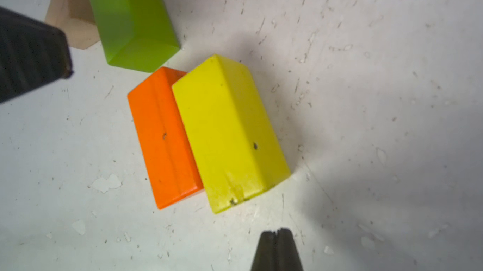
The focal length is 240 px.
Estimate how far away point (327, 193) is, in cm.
11.2
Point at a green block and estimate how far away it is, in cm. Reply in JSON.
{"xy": [140, 44], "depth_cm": 13.2}
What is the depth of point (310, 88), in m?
0.12
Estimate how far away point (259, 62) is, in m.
0.13
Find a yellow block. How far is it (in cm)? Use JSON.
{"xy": [239, 158], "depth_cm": 9.7}
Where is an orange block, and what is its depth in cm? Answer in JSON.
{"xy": [161, 134], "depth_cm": 11.5}
